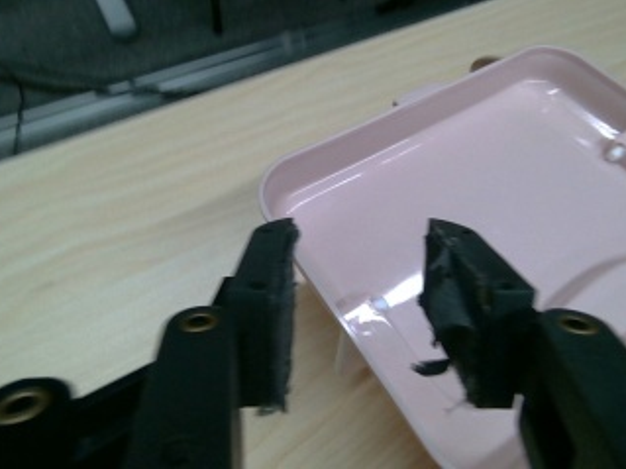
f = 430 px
[request] what depth is the point at (522,244) at
In inches, please.
[reply] 9.4 in
[request] Which is nearer in depth, the point at (595,118) or the point at (154,83)?
[reply] the point at (595,118)
[request] camera to the point at (95,222) distance pls
In inches, please.
[reply] 11.3 in
[request] What's the depth to the point at (287,53), in inches?
[reply] 48.2 in
[request] Camera-to-point at (61,44) range, in inches?
[reply] 45.6 in
[request] Need depth of the point at (265,28) from the camera. In inches, please.
[reply] 49.7 in
